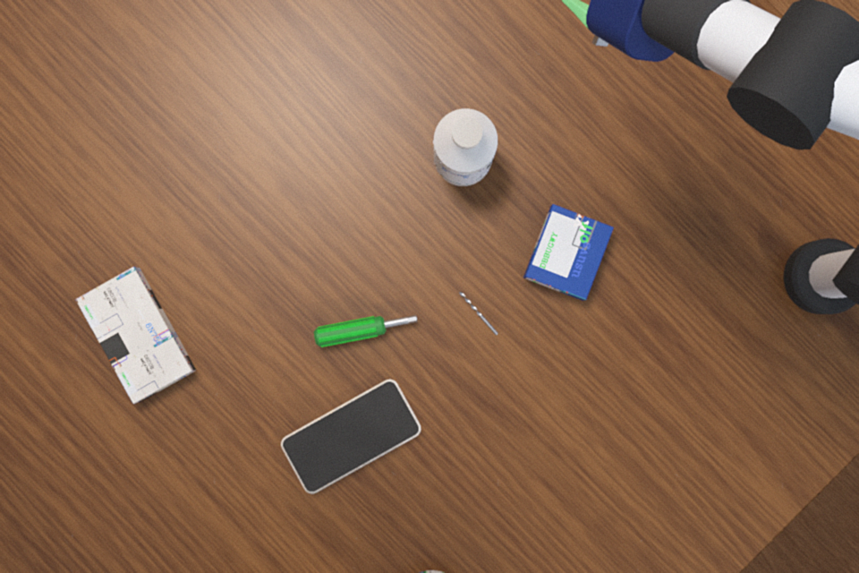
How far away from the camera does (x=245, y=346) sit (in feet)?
3.785

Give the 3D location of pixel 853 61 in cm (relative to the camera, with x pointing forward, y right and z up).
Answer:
(62.0, 25.3, 13.5)

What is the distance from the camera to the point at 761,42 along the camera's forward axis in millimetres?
644

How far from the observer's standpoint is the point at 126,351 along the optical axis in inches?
44.42

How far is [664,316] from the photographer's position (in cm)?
115.4

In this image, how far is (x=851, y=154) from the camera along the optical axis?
116.1cm

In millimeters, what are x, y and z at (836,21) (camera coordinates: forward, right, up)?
(616, 242, 158)

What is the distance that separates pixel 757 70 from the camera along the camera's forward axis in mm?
629

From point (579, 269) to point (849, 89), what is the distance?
1.739 ft

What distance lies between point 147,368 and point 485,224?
403mm

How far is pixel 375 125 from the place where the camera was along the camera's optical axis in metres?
1.164

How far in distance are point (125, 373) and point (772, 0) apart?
1.493 metres

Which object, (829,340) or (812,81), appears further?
(829,340)

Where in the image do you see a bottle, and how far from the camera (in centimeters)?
(464, 147), 101.6 centimeters

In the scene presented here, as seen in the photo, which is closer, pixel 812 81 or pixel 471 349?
pixel 812 81

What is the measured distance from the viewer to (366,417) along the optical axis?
114.2 centimetres

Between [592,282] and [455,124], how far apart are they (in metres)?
0.246
